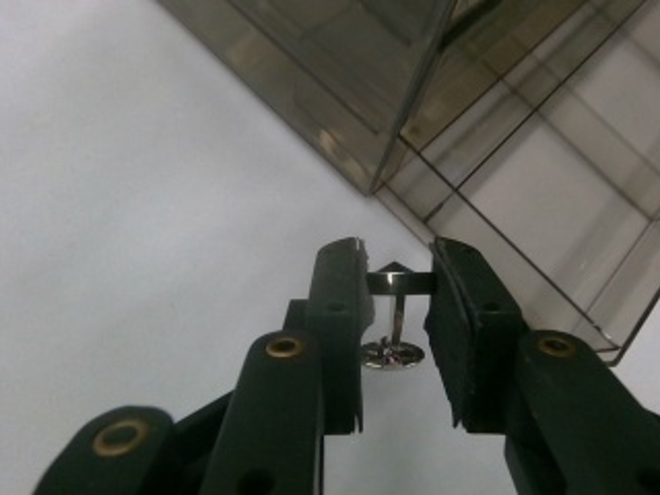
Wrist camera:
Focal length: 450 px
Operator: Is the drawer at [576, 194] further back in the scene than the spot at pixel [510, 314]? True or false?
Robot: True.
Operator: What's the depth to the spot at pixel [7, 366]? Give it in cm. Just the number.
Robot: 12.6
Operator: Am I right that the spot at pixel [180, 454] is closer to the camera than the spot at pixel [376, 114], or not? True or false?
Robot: True.
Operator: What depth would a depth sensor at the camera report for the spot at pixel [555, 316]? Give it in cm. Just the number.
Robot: 13.2
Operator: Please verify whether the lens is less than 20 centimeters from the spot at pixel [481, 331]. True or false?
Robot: True.
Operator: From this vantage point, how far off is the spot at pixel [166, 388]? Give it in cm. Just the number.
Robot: 13.0
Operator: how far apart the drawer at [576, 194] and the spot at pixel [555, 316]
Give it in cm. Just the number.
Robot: 6.2
